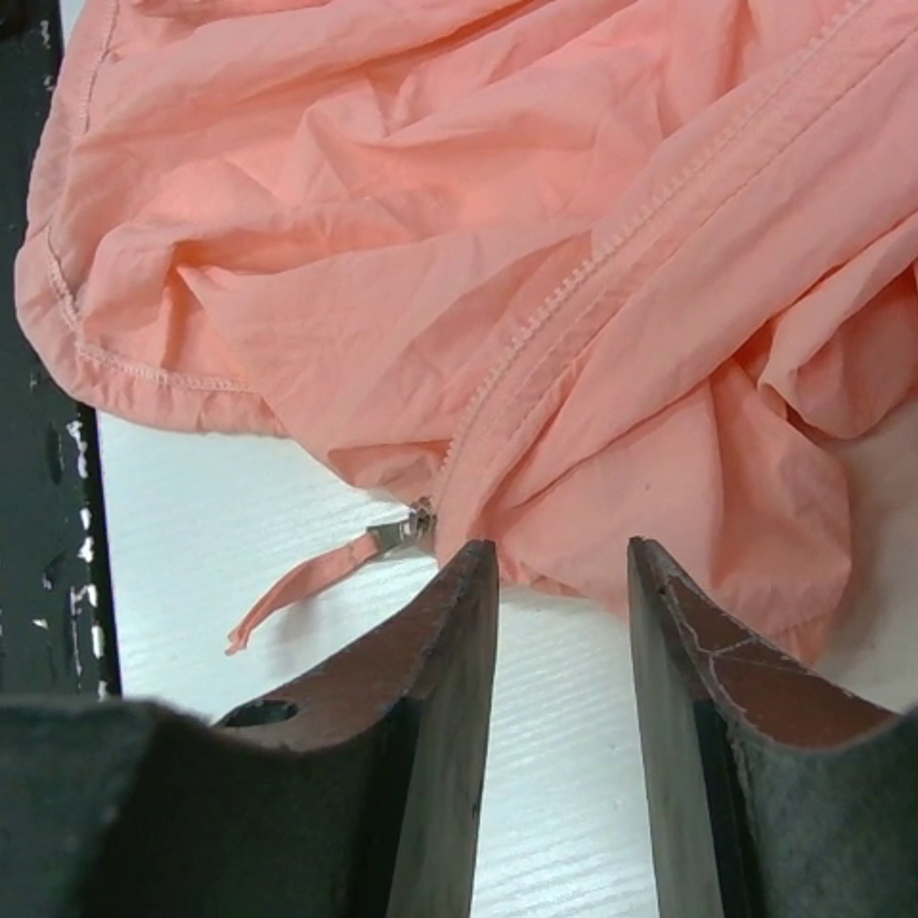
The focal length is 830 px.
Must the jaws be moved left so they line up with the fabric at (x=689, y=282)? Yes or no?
no
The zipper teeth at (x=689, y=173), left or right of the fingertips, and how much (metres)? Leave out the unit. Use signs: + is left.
-0.032
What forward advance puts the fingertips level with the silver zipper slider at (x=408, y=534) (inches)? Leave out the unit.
2.7
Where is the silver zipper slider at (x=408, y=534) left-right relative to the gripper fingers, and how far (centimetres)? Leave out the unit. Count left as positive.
+5.0
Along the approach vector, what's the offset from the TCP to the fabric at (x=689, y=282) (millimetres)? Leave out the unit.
84
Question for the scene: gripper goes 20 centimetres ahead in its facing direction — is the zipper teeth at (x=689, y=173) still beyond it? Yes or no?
no
